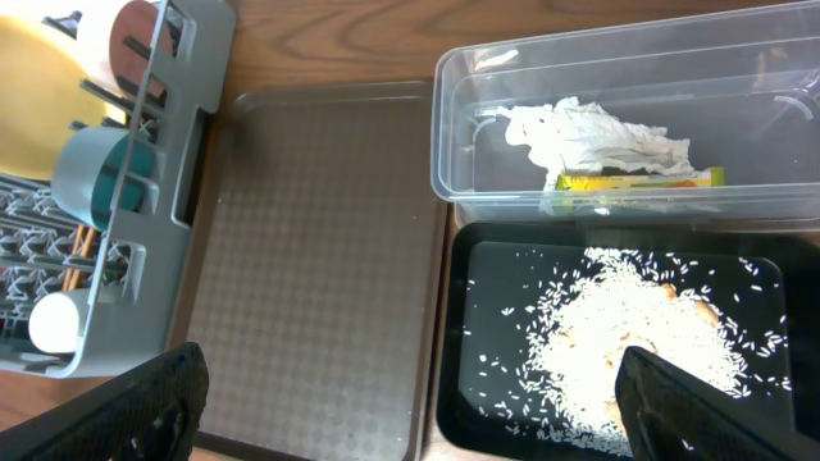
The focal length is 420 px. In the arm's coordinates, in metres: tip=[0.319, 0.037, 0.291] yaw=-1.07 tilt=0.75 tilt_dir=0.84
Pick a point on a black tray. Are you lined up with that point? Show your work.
Black tray: at (784, 256)
Going straight down, the gripper lands at: (505, 355)
Offset right in the picture ≈ 0.219 m
Offset up in the picture ≈ 0.076 m
Picture right, in the arm's axes = (cos(yaw), sin(yaw)) = (cos(-1.07), sin(-1.07)) = (0.480, -0.877)
Picture up, in the arm's axes = (-sin(yaw), cos(yaw)) = (0.877, 0.480)
Move = offset right * picture right + offset up * picture up = 0.219 * (0.480, -0.877) + 0.076 * (0.877, 0.480) = (0.172, -0.156) m
Target = tip + move = (0.319, 0.037) + (0.172, -0.156) = (0.491, -0.119) m
Length of the move = sqrt(0.172^2 + (-0.156)^2) = 0.232 m
Lined up (within 0.02 m)? 0.232 >= 0.02, so no
